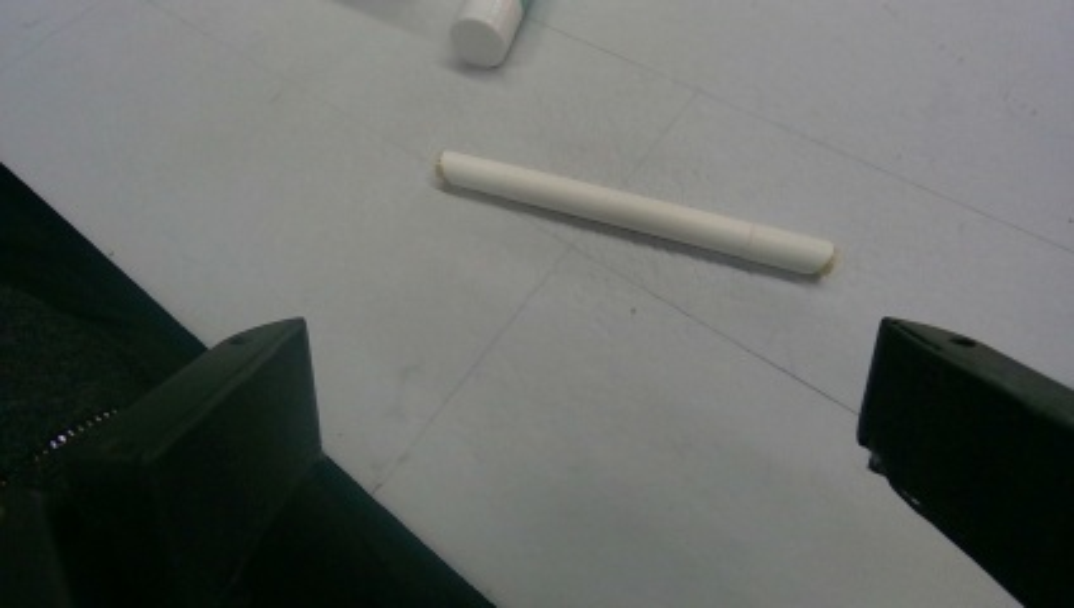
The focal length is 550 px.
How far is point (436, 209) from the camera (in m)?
0.219
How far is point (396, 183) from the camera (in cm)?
22.7
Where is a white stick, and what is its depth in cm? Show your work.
Position in the image: (783, 249)
Edges: (439, 164), (835, 263)
Size in the image = √((835 − 439)² + (263 − 164)²) = 408 px
True size ≈ 14.7 cm
Depth = focal length × true size / size in the image = 550 × 14.7 / 408 = 19.8 cm
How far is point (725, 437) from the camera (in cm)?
17.2
